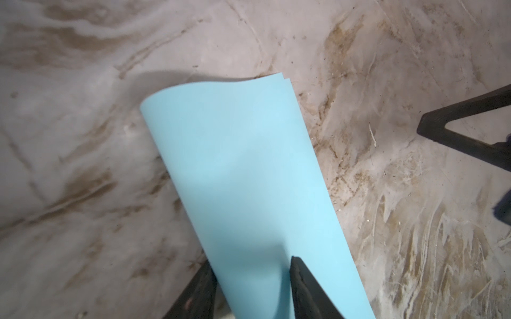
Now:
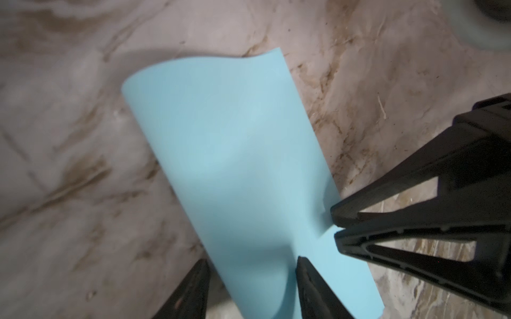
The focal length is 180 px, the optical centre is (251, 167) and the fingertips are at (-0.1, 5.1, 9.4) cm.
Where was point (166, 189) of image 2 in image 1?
[169, 205]
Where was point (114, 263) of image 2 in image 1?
[109, 281]
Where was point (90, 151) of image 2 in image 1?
[97, 163]
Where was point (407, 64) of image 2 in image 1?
[394, 99]
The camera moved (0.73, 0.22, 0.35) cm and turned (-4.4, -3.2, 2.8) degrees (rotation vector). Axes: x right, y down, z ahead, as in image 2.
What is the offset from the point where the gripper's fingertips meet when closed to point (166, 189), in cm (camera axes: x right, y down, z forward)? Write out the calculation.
In image 1: (169, 205)
Lens distortion: small
Corrected for the turn = (169, 205) rotated by (4.4, 3.2, -2.8) degrees = (183, 194)
Shift in x = 183 - 166 = 17 px
Pixels from centre = 183 - 251 = -68 px
Depth = (focal length · move right - pixels from centre · move ahead) / shift = (180 · 0.73 - (-68) · 0.35) / 17 = (131.4 - (-23.8)) / 17 = 155.2 / 17 = 9.1 cm
Right of the camera = (x - centre x) · depth / focal length = (166 - 251) · 9.1 / 180 = -4.3 cm
Down from the camera = (y - centre y) · depth / focal length = (189 - 167) · 9.1 / 180 = 1.1 cm
Offset = (right, down, depth) - fingertips = (-4.3, 1.1, 9.1) - (-0.1, 5.1, 9.4) = (-4.2, -4.0, -0.3) cm
If I closed now, would that point be between the fingertips? no
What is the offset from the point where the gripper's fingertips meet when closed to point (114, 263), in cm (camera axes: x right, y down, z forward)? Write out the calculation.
In image 1: (109, 281)
Lens distortion: small
Corrected for the turn = (109, 281) rotated by (4.4, 3.2, -2.8) degrees = (135, 264)
Shift in x = 135 - 114 = 21 px
Pixels from centre = 135 - 251 = -116 px
Depth = (focal length · move right - pixels from centre · move ahead) / shift = (180 · 0.73 - (-116) · 0.35) / 21 = (131.4 - (-40.6)) / 21 = 172 / 21 = 8.2 cm
Right of the camera ≈ -6.2 cm
Down from the camera ≈ 4.1 cm
Offset = (right, down, depth) - fingertips = (-6.2, 4.1, 8.2) - (-0.1, 5.1, 9.4) = (-6.1, -1.0, -1.2) cm
If I closed now, would that point be between the fingertips? no
